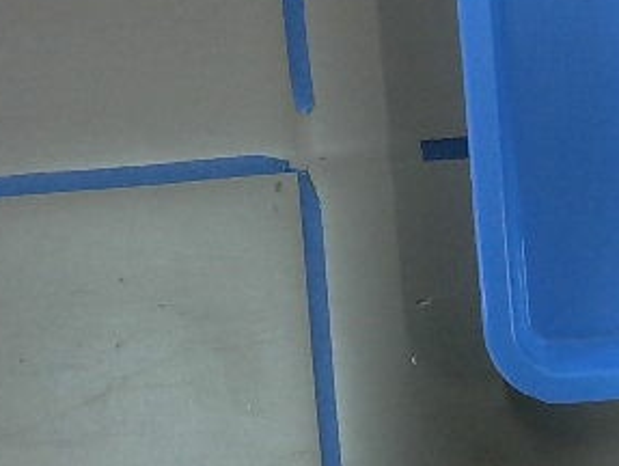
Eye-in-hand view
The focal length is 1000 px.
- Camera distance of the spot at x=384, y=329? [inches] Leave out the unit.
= 19.4
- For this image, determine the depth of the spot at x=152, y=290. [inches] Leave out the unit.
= 19.7
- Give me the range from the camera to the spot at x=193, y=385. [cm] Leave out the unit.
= 50.2
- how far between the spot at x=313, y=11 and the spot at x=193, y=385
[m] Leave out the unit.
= 0.193
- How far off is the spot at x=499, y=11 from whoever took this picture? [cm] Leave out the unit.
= 48.0
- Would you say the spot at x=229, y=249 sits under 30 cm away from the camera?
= no
